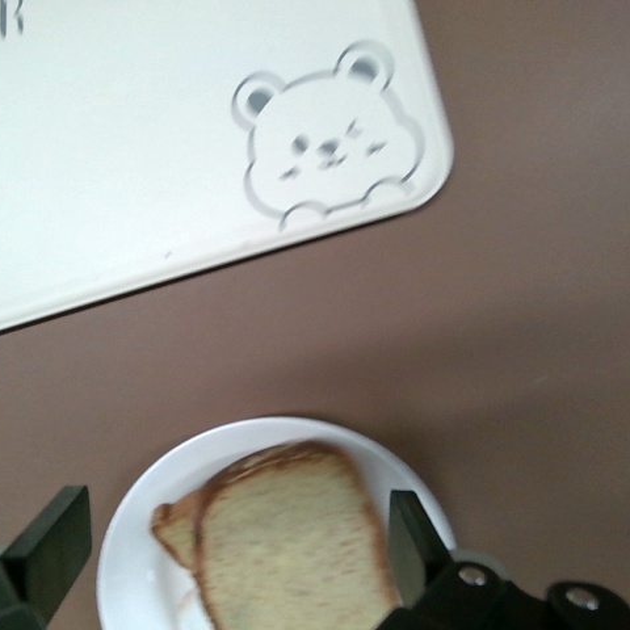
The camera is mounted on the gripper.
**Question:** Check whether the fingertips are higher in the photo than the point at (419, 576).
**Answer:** yes

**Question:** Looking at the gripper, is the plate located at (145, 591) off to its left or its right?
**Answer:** left

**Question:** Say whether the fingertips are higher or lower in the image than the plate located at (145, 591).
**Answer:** higher

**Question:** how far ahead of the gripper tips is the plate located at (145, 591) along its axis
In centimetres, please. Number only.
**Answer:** 14.4

